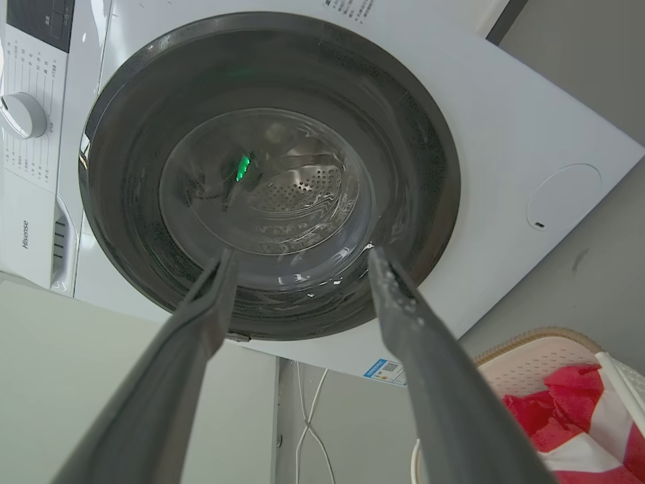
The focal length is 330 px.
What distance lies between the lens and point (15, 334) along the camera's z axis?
1080mm

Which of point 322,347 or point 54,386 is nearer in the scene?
point 322,347

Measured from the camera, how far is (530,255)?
579mm

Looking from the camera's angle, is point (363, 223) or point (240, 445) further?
point (240, 445)

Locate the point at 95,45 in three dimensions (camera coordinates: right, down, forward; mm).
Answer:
(-254, -221, 341)

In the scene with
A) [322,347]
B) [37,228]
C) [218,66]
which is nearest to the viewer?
[218,66]

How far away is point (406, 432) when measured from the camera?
769 millimetres

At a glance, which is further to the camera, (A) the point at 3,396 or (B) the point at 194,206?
(A) the point at 3,396

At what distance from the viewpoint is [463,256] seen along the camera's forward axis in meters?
0.56

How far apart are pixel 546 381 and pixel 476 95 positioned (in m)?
0.39

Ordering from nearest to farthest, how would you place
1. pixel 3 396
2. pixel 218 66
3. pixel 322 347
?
pixel 218 66 < pixel 322 347 < pixel 3 396

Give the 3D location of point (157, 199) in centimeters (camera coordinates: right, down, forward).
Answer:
(-22.8, -5.8, 43.7)

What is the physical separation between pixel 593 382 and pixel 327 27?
51.9cm

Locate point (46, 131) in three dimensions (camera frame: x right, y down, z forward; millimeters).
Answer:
(-357, -143, 389)

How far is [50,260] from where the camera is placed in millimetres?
500

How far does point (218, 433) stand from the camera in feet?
3.90

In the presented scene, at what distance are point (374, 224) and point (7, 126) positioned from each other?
0.50 m

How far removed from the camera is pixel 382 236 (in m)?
0.48

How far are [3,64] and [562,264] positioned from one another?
2.805 ft

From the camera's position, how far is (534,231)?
1.799ft

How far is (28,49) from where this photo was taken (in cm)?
34.0

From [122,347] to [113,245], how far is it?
1.01 meters

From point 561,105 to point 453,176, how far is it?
0.18 meters
